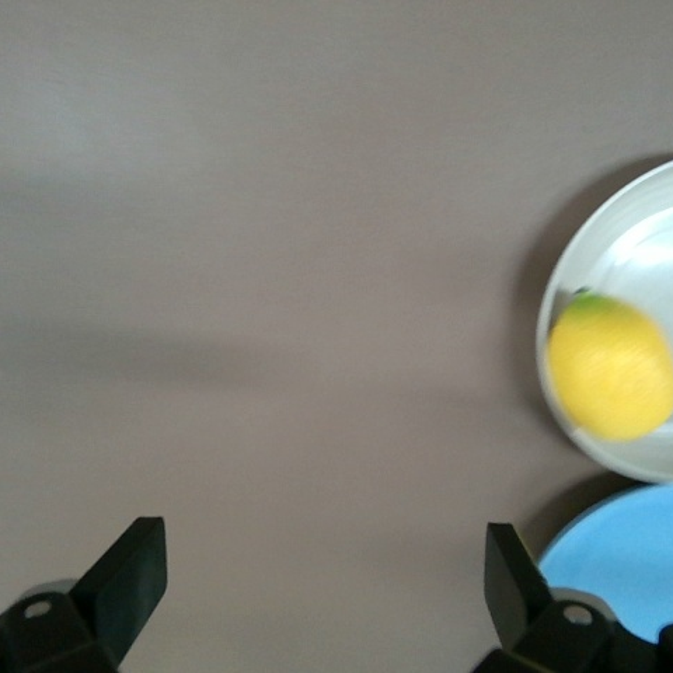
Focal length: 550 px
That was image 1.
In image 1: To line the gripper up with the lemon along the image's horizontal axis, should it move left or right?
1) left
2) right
2
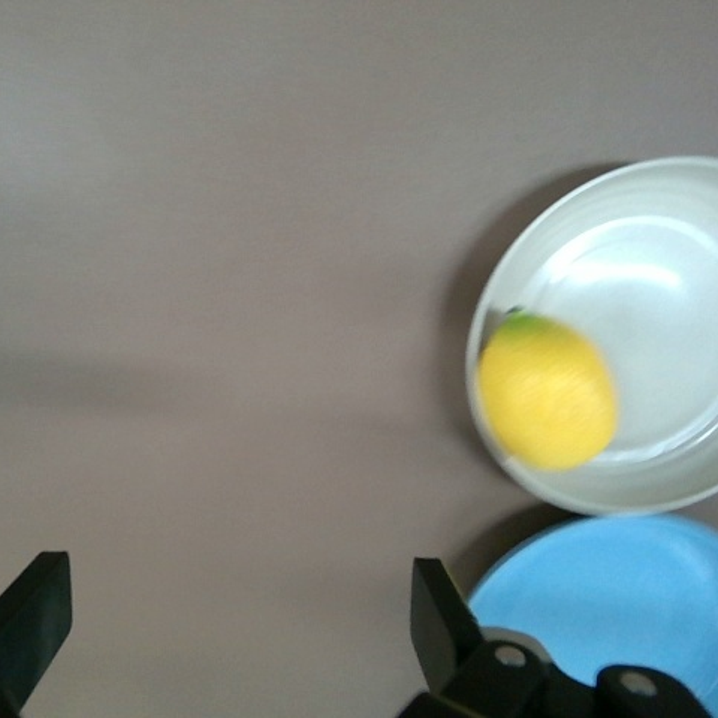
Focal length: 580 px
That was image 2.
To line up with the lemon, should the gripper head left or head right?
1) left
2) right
2
